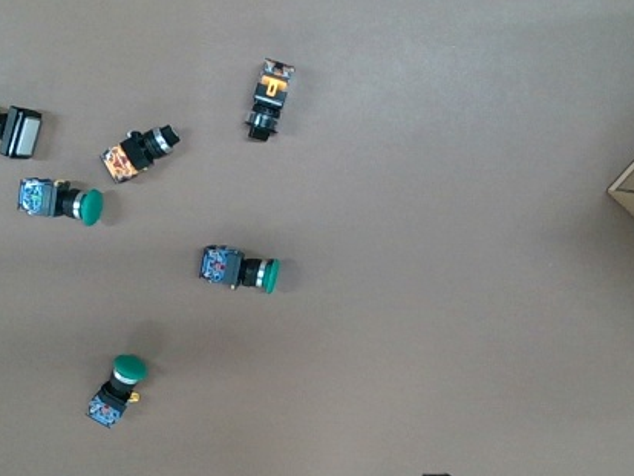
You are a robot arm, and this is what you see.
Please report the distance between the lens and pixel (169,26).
23.5 inches.

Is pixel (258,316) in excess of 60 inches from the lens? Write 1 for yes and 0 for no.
0

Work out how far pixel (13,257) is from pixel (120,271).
4.7 inches.

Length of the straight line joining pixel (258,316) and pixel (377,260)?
5.6 inches.

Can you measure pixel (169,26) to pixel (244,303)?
11.6 inches.

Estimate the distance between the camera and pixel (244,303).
25.2 inches.

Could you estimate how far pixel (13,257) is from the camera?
24.8 inches.

